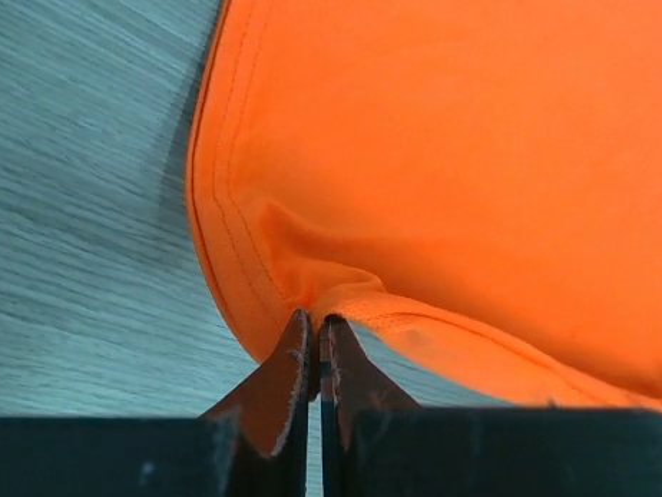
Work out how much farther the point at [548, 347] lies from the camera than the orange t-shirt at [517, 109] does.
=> 4.1 cm
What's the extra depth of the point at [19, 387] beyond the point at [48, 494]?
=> 14.5 cm
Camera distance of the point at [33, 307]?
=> 17.4 cm
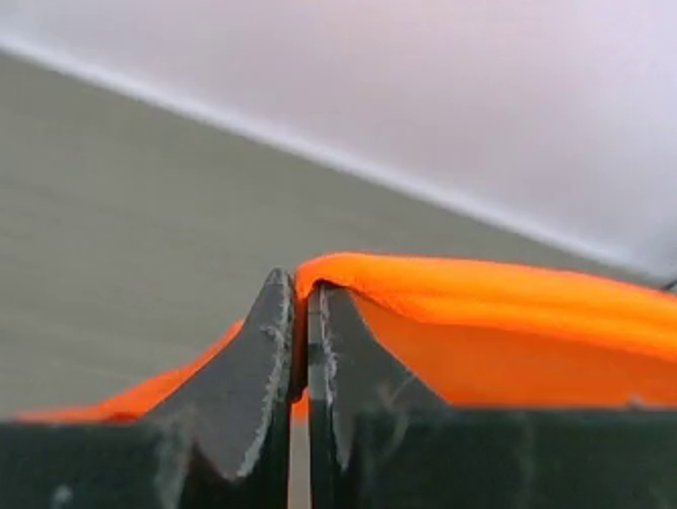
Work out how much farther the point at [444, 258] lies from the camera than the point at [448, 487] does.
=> 90.6 cm
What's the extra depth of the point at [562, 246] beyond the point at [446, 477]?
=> 103.9 cm
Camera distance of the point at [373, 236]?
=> 90.0 cm
